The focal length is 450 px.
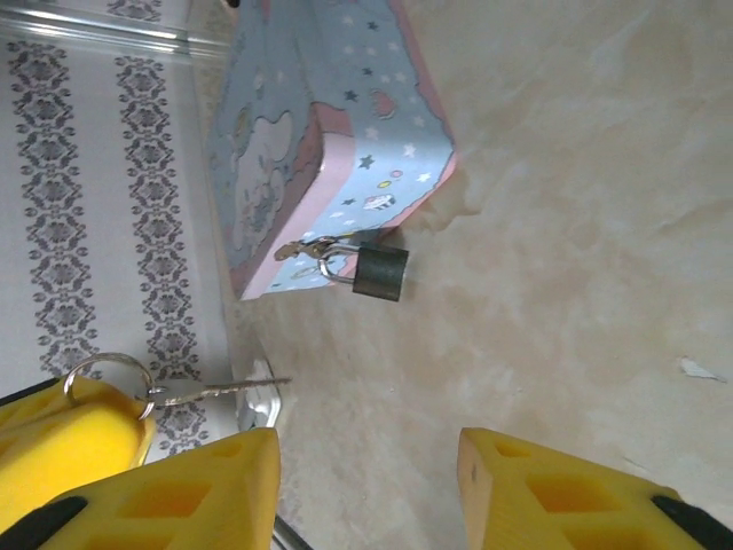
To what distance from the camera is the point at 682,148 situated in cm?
13.5

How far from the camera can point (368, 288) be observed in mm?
260

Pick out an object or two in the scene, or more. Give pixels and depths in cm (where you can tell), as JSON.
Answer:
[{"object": "key", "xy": [218, 393]}, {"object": "padlock", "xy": [380, 273], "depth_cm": 25.2}]

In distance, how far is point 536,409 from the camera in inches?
7.57

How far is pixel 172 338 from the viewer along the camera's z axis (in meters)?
0.688

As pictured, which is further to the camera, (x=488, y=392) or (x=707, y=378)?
(x=488, y=392)

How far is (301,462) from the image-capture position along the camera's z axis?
0.447 meters

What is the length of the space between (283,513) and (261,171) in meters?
0.435

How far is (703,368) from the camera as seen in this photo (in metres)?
0.136

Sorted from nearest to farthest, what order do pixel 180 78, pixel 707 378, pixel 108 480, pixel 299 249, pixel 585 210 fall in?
pixel 108 480, pixel 707 378, pixel 585 210, pixel 299 249, pixel 180 78

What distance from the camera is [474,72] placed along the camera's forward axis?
0.203m

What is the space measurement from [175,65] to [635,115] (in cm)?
78.4

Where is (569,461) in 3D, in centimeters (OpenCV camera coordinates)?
(3.3, 3.1, 7.4)

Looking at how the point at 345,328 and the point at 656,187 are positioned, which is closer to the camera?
the point at 656,187

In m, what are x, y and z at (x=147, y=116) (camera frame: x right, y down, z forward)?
(-0.355, -0.254, 0.712)

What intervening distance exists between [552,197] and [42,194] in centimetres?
70.7

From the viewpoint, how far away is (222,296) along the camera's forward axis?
667 millimetres
